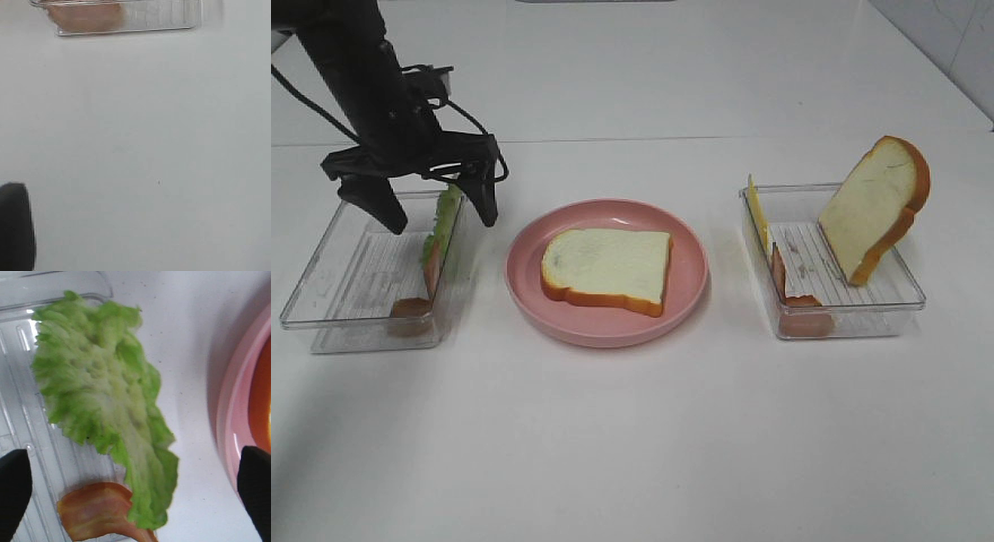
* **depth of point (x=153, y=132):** 15in
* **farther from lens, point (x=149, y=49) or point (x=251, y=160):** point (x=149, y=49)
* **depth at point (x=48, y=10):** 16in
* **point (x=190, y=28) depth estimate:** 17in
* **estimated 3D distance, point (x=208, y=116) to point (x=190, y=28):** 3in
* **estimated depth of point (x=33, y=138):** 16in
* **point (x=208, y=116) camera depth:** 15in
